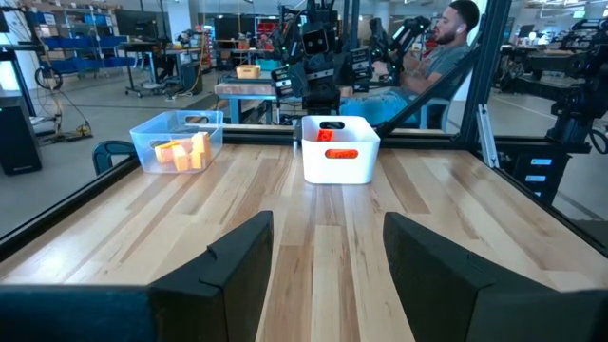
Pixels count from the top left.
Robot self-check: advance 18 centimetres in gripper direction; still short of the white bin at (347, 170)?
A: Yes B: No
A
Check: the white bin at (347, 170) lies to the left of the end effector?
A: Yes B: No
B
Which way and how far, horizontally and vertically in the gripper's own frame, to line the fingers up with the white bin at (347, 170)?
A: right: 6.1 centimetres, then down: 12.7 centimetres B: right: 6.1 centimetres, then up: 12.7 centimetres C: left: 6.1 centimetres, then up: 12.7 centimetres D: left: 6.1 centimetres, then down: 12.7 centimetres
A
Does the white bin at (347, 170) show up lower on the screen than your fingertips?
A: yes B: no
B
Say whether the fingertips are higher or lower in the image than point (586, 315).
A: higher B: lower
A
